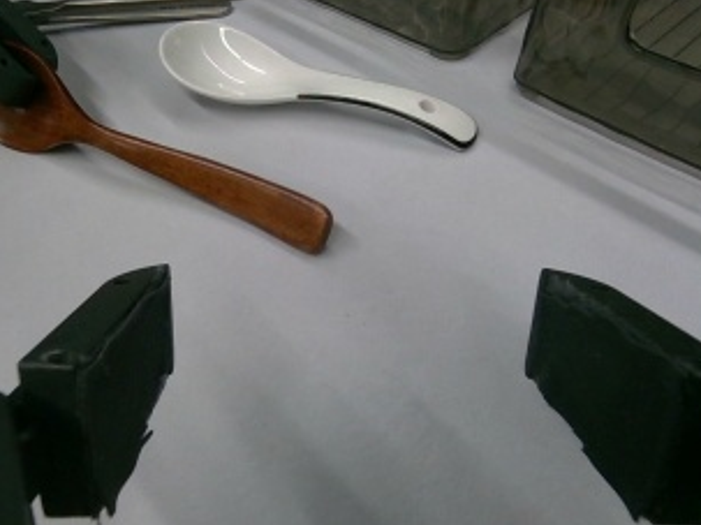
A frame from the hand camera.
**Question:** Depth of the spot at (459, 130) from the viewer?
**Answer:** ~18.8 cm

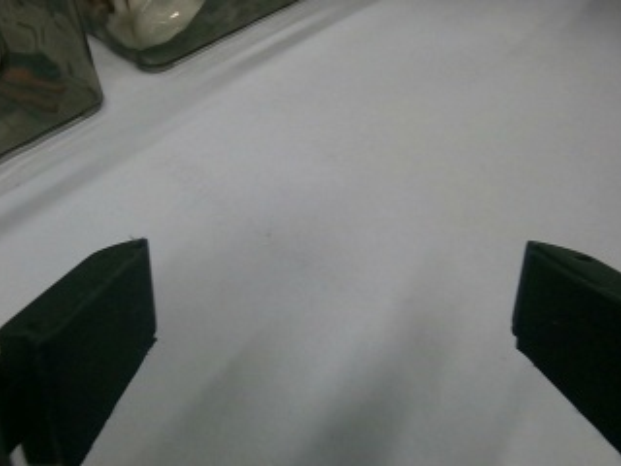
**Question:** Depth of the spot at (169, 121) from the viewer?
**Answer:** ~18.5 cm

